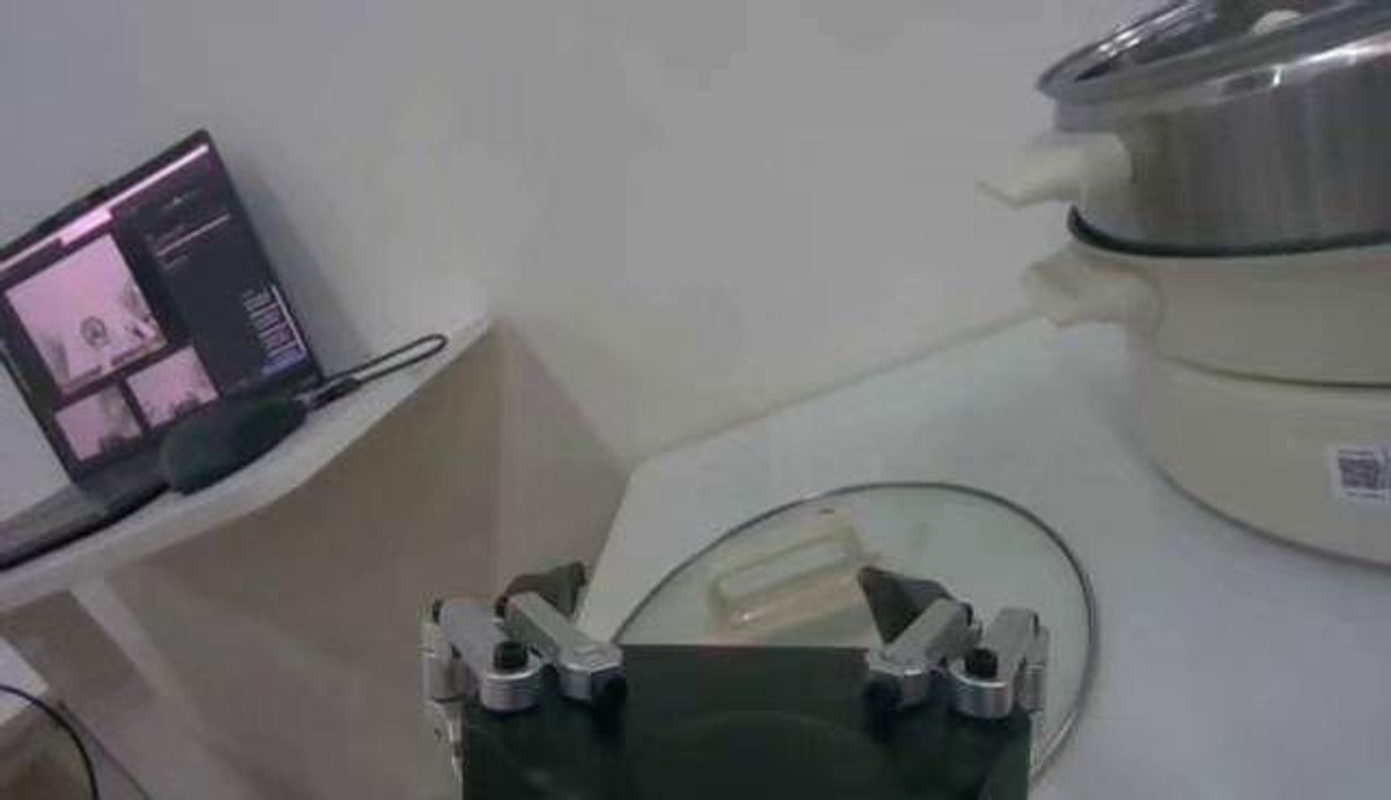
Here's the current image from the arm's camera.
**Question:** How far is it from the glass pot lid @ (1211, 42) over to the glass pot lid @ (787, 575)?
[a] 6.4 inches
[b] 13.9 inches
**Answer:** [b] 13.9 inches

